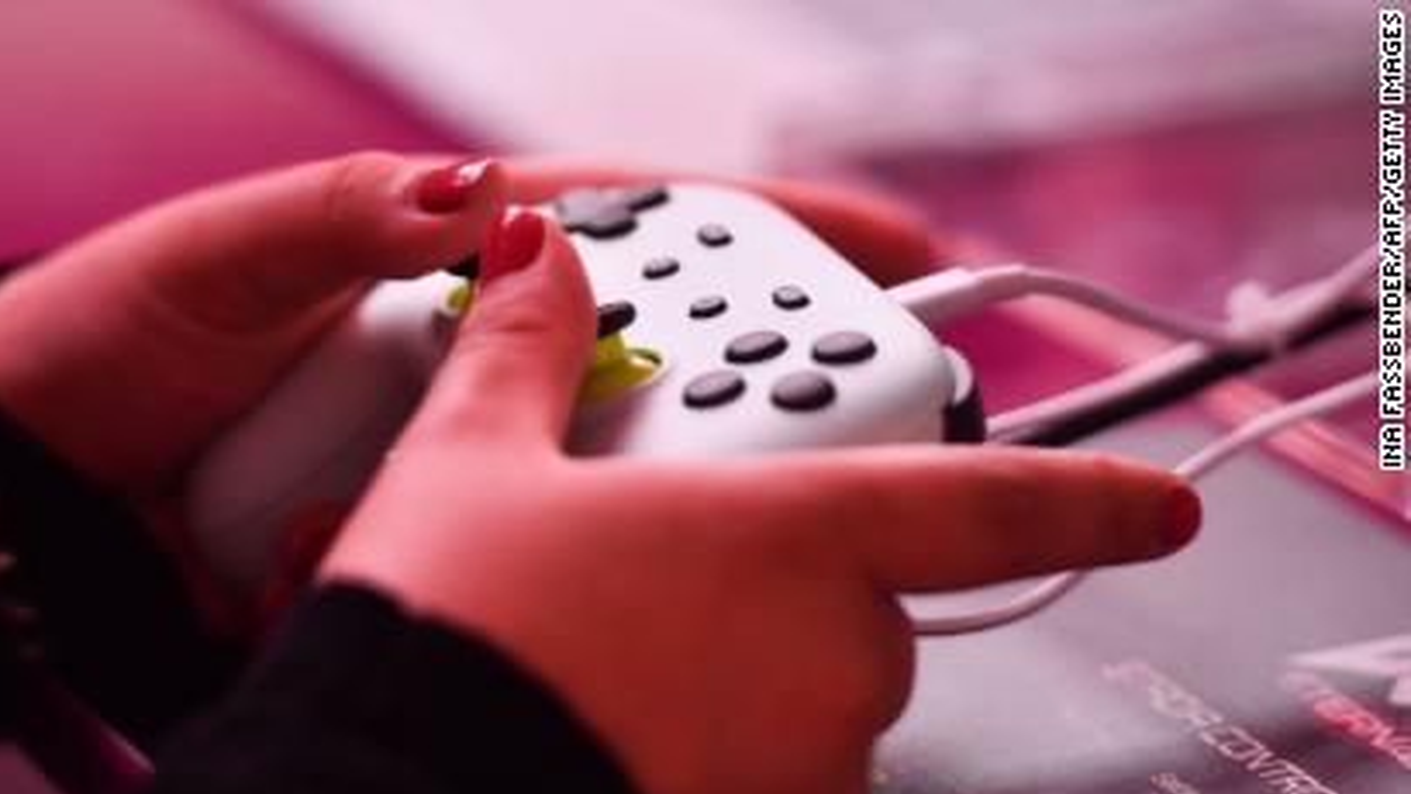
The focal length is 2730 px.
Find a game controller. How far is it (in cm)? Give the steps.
Position in the image: (650, 378)
Endpoints: (201, 460), (919, 322)
Span in pixels = √((919 − 201)² + (460 − 322)²) = 731 px
True span ≈ 11.3 cm
Distance from the camera = focal length × true span / span in pixels = 2730 × 11.3 / 731 = 42.2 cm
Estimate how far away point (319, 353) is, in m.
0.465
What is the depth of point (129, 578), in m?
0.481
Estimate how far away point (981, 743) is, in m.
0.427
